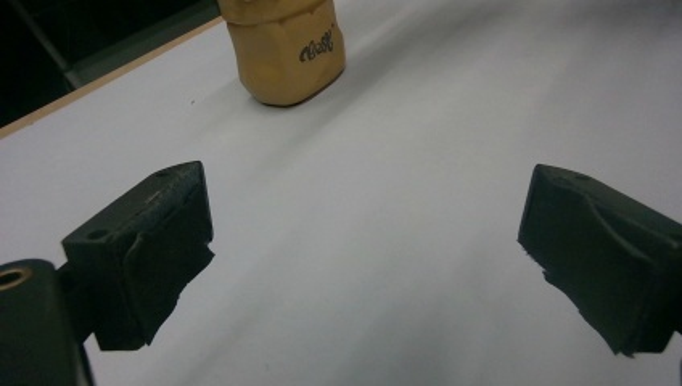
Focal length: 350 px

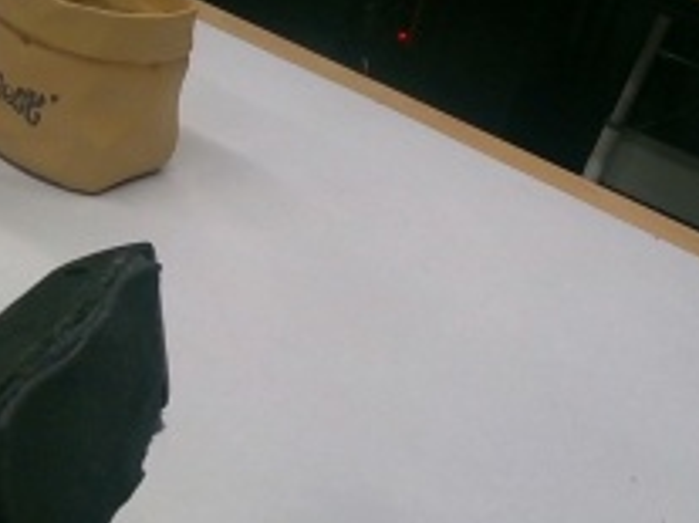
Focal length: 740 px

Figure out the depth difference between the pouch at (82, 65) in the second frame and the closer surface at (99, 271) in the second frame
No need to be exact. That's about 7 inches.
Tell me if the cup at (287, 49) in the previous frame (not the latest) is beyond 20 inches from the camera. no
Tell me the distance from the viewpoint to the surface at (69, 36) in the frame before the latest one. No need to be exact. Estimated at 53 inches.
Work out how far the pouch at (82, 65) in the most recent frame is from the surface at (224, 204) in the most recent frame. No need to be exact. It's about 3 inches.
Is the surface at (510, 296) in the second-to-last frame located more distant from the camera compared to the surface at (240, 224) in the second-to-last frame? no
